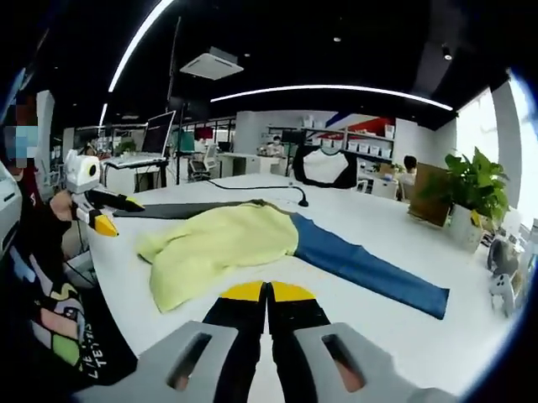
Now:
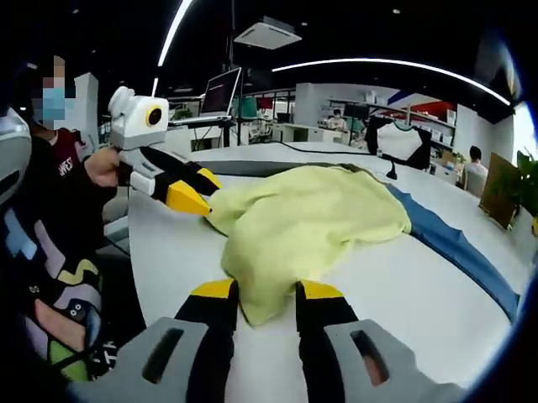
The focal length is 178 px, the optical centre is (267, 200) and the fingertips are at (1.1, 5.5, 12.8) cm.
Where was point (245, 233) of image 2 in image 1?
[160, 265]
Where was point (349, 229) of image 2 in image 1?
[231, 257]
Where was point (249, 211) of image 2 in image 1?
[165, 249]
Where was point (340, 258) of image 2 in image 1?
[218, 279]
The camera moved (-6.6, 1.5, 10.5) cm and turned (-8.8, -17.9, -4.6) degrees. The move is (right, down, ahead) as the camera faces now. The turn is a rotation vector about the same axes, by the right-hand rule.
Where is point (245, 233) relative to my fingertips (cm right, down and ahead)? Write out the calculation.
Same point in image 1: (160, 265)
Lens distortion: too large to triangulate
Estimated depth ~ 14.7 cm
Right of the camera = (x - centre x) * depth / focal length = (245 - 267) * 14.7 / 178 = -1.8 cm
Down from the camera = (y - centre y) * depth / focal length = (233 - 200) * 14.7 / 178 = 2.7 cm
Offset = (right, down, depth) - fingertips = (-1.8, 2.7, 14.7) - (1.1, 5.5, 12.8) = (-2.9, -2.8, 1.9) cm
Between the fingers? no
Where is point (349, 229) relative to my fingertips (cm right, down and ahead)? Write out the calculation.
Same point in image 1: (231, 257)
Lens distortion: too large to triangulate
Estimated depth ~ 18.2 cm
Right of the camera ~ 9.2 cm
Down from the camera ~ 3.2 cm
Offset = (right, down, depth) - fingertips = (9.2, 3.2, 18.2) - (1.1, 5.5, 12.8) = (8.1, -2.3, 5.4) cm
Between the fingers? no
